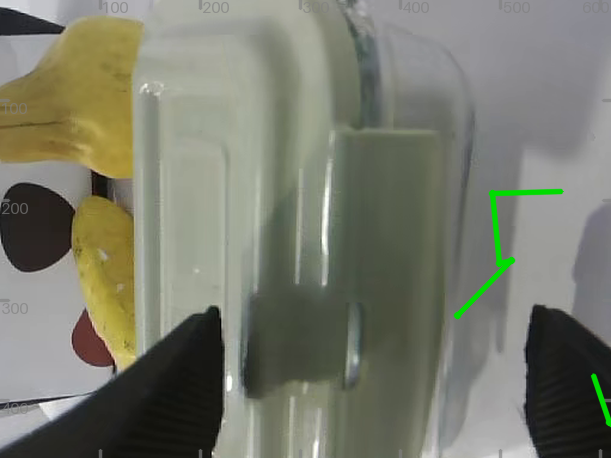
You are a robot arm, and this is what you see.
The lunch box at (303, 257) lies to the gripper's left.
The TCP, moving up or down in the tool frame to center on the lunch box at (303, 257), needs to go 2.1cm up.
